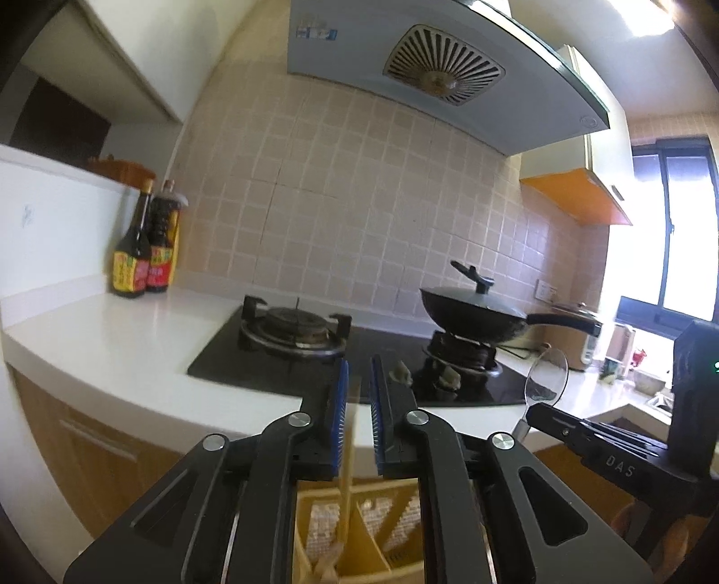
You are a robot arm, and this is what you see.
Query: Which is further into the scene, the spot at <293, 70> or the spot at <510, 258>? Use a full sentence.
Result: Between the spot at <293, 70> and the spot at <510, 258>, the object deeper in the scene is the spot at <510, 258>.
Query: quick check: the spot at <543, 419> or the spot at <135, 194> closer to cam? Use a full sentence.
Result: Of the spot at <135, 194> and the spot at <543, 419>, the one nearer the lens is the spot at <543, 419>.
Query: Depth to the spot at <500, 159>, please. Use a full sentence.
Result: The distance from the camera to the spot at <500, 159> is 88.9 centimetres.
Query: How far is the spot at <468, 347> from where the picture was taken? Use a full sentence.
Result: In camera coordinates, the spot at <468, 347> has a depth of 64.5 centimetres.
